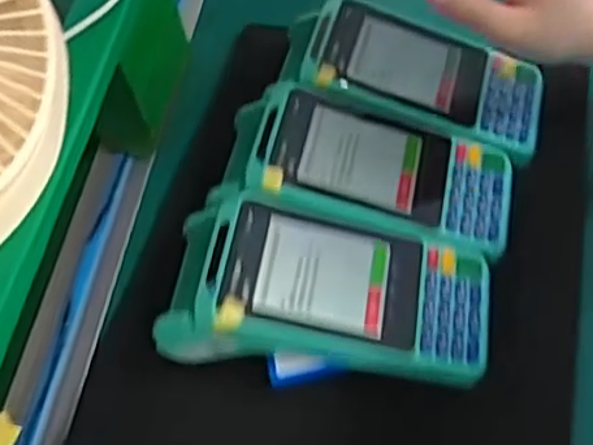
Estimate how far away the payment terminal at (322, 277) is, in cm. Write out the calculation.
Opposite edges: (178, 275), (489, 303)
Real size ≈ 16.5 cm
Size in the image = √((489 − 178)² + (303 − 275)²) = 312 px
Focal length ≈ 780 px
Depth = focal length × real size ÷ size in the image = 780 × 16.5 ÷ 312 = 41.2 cm
